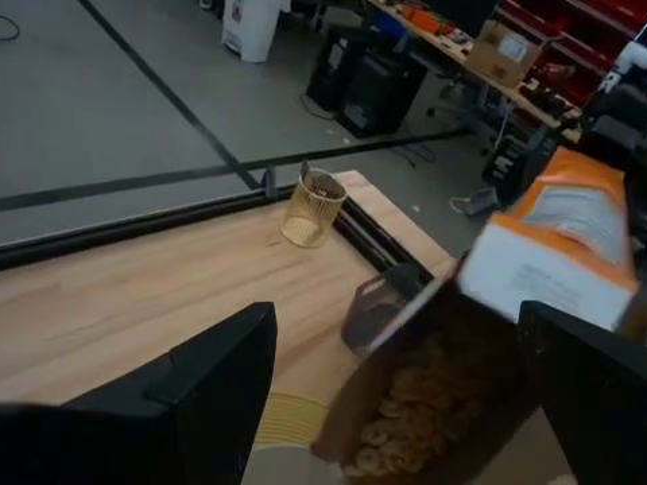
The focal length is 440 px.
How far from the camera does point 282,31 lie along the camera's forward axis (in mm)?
4180

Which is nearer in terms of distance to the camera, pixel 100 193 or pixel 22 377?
pixel 22 377

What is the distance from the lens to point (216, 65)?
125.36 inches

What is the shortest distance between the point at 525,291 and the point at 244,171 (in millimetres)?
2276

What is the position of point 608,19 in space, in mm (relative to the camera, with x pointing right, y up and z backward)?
(2479, 1945, -3555)

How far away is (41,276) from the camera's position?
52.5 centimetres

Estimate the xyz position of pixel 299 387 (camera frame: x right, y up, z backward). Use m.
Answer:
(-0.027, -0.176, -0.534)

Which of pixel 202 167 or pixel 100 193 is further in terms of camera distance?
pixel 202 167

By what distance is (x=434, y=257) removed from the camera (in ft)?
2.693

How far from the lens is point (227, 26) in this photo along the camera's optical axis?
337.6 centimetres

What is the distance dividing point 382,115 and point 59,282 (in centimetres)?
287.4

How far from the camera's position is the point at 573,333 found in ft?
0.262

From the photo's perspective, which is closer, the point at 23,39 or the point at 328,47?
the point at 23,39

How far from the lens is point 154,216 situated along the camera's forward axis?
64.3cm

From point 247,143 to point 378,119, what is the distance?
106.2cm

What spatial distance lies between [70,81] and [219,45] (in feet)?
4.415

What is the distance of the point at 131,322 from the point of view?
522 millimetres

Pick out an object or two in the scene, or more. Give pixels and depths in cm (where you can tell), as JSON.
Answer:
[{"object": "small glass", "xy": [313, 204]}, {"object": "orange cereal box", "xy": [565, 231], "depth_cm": 18.3}]
